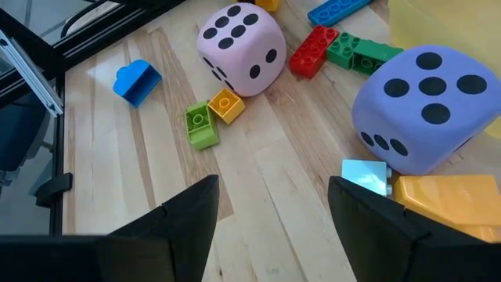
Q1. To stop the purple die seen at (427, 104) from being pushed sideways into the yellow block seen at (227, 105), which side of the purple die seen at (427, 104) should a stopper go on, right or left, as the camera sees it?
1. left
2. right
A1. 1.

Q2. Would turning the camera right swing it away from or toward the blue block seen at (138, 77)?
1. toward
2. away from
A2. 2.

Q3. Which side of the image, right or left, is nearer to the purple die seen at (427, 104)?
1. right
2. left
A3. 1.

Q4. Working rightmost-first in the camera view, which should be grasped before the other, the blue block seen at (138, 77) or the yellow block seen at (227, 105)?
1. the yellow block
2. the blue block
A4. 1.

